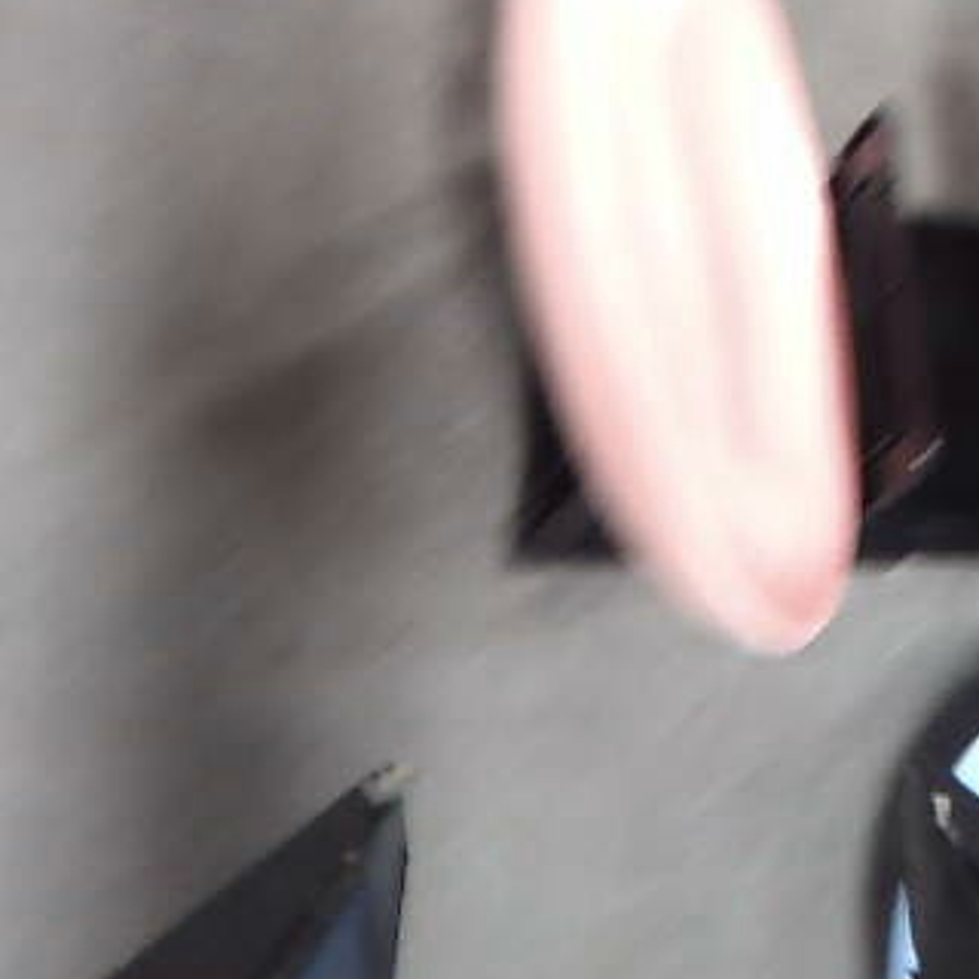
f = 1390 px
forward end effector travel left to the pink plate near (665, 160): 27.2cm
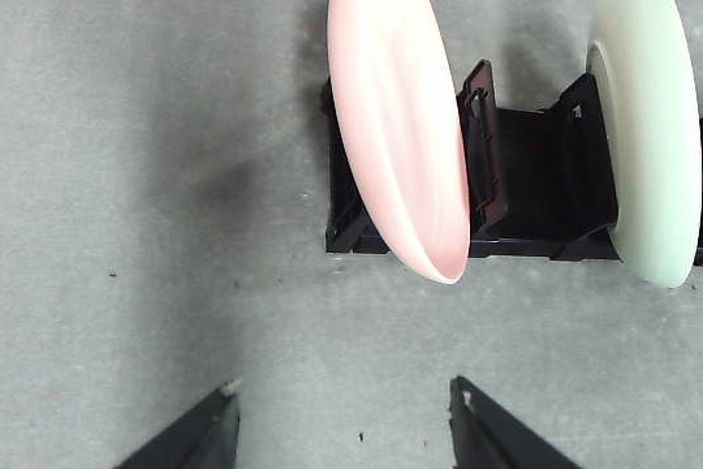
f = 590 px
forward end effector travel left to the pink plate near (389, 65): 28.1cm
